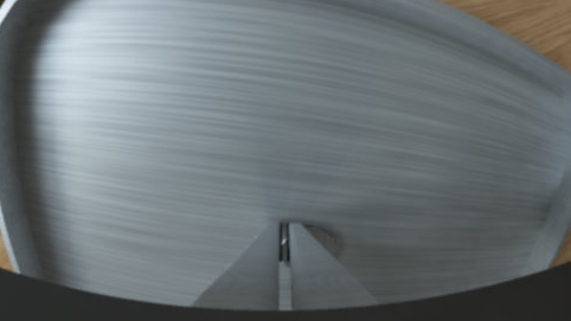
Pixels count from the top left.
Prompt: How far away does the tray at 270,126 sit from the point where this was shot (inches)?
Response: Estimated at 4.0in.

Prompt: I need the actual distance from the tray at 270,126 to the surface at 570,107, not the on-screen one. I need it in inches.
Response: Approximately 6.3in.

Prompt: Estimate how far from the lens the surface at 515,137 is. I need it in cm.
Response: The depth is 10.9cm.

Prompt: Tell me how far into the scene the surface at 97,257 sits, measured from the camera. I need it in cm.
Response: About 11.4cm from the camera.

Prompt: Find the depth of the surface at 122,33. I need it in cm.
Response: It's 8.8cm away.

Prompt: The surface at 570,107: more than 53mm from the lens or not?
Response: yes

